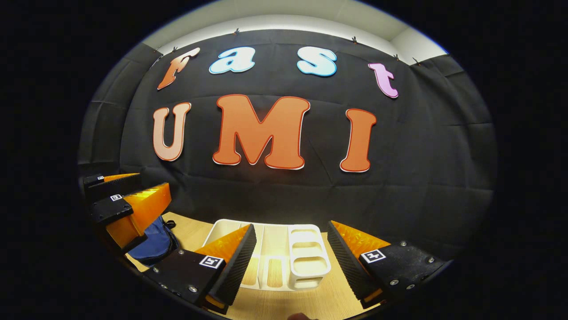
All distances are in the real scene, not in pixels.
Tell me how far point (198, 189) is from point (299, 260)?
21.22 inches

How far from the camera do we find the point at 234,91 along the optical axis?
474mm

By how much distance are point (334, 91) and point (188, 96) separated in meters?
0.645

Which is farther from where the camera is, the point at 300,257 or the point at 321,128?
the point at 321,128

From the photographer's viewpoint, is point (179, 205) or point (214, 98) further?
point (179, 205)

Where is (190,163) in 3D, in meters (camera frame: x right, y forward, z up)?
(-0.419, 0.524, 0.002)

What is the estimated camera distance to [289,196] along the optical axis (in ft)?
1.883

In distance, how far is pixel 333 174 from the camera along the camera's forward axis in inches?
21.97

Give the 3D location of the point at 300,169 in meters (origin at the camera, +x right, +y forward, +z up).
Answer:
(0.057, 0.547, -0.026)

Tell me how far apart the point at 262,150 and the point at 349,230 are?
1.492 ft

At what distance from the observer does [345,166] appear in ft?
1.811

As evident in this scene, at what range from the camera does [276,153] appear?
523 mm

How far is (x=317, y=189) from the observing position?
0.572 m

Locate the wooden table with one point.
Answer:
(284, 302)

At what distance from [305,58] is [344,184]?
67.0 centimetres

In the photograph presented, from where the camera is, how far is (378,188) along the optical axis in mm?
585

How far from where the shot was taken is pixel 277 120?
1.626ft

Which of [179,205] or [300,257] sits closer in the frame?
[300,257]
